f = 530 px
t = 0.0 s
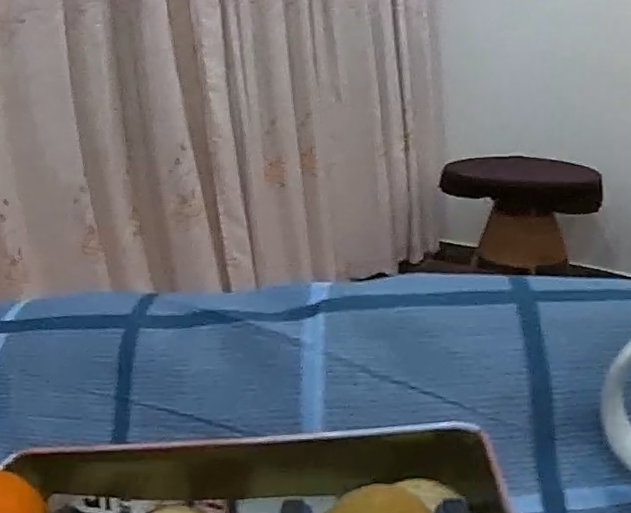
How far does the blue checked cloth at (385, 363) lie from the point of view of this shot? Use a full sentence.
Measured from the camera, the blue checked cloth at (385, 363) is 0.24 meters away.
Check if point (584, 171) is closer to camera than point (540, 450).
No.
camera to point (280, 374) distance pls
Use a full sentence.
From the lens, point (280, 374) is about 0.25 meters away.
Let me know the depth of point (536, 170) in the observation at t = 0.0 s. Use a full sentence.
As far as I can tell, point (536, 170) in the observation at t = 0.0 s is 1.89 meters from the camera.
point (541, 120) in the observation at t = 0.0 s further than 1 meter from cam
Yes.
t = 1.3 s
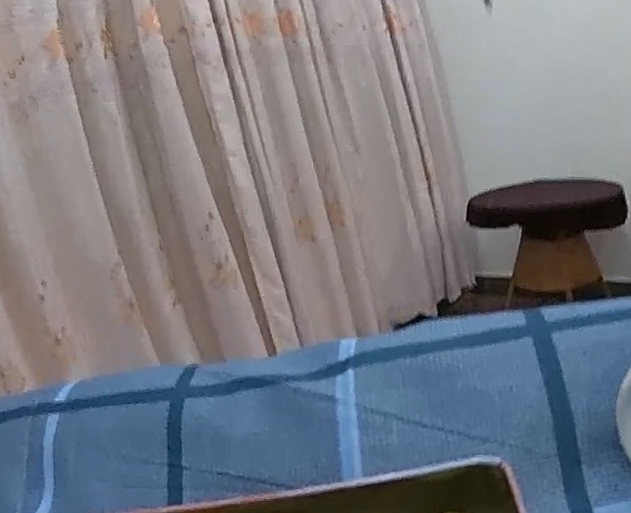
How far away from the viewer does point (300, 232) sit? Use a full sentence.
The range from the camera to point (300, 232) is 1.73 meters.
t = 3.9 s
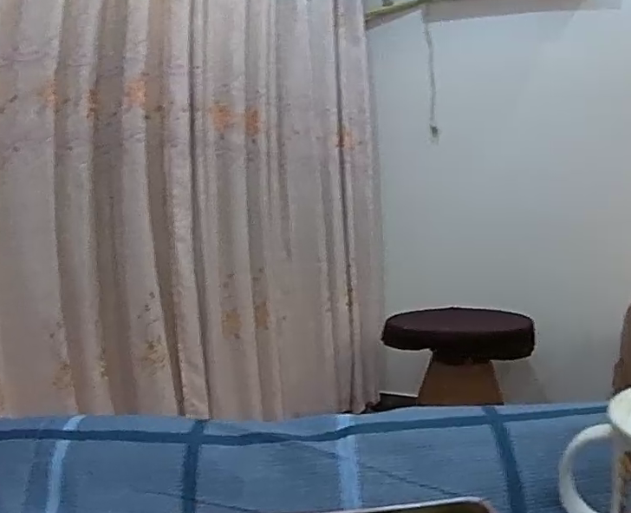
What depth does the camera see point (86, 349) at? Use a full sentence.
Point (86, 349) appears at a camera distance of 1.31 meters.
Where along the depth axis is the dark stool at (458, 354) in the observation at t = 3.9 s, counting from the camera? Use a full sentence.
The estimated depth of the dark stool at (458, 354) in the observation at t = 3.9 s from the camera is 1.99 meters.
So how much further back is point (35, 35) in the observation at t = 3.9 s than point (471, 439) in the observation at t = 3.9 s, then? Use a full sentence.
From the viewpoint, point (35, 35) in the observation at t = 3.9 s is farther than point (471, 439) in the observation at t = 3.9 s by approximately 0.84 meters.
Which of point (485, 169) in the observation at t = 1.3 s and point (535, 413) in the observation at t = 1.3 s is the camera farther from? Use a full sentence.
As for point (485, 169) in the observation at t = 1.3 s and point (535, 413) in the observation at t = 1.3 s, the farther away is point (485, 169) in the observation at t = 1.3 s.
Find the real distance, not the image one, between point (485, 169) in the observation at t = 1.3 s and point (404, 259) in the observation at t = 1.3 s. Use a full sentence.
The Euclidean distance from point (485, 169) in the observation at t = 1.3 s to point (404, 259) in the observation at t = 1.3 s measures 0.69 meters.
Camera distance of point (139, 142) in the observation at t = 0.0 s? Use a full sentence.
Point (139, 142) in the observation at t = 0.0 s is at a depth of 1.34 meters.
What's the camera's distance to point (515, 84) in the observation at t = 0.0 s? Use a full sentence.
Point (515, 84) in the observation at t = 0.0 s sits 2.22 meters from the camera.
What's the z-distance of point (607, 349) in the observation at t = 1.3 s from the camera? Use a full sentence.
As far as I can tell, point (607, 349) in the observation at t = 1.3 s is 0.23 meters from the camera.
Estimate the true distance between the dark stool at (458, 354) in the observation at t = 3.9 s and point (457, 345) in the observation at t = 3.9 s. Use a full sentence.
The direct distance between the dark stool at (458, 354) in the observation at t = 3.9 s and point (457, 345) in the observation at t = 3.9 s works out to 0.07 meters.
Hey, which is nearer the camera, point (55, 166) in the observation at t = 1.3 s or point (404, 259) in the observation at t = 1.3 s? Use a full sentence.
The nearer to the camera, of point (55, 166) in the observation at t = 1.3 s and point (404, 259) in the observation at t = 1.3 s, is point (55, 166) in the observation at t = 1.3 s.
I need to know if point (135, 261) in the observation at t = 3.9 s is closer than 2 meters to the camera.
Yes.
